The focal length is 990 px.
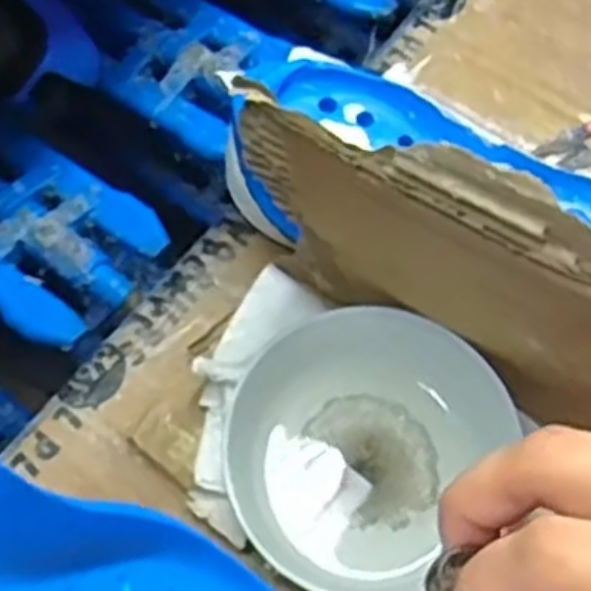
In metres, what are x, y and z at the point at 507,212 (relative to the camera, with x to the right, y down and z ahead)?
(0.061, -0.024, 0.287)

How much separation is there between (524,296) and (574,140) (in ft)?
0.744

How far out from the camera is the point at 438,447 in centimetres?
41.9

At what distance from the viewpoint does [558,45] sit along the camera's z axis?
0.549 m

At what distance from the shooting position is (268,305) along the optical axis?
453 mm

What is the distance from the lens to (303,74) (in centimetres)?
44.1

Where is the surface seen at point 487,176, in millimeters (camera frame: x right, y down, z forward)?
(55, -34, 282)

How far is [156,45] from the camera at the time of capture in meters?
0.592

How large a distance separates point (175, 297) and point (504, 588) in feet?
0.896

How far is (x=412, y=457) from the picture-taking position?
0.420 m

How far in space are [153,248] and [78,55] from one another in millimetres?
138

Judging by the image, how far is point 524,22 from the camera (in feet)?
1.833

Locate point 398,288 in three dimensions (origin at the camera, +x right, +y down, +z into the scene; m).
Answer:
(0.040, -0.003, 0.390)

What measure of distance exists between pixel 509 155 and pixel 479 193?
14.9cm

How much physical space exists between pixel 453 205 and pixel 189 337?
19.8 cm

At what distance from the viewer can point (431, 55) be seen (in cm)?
54.7

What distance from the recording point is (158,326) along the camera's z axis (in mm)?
469
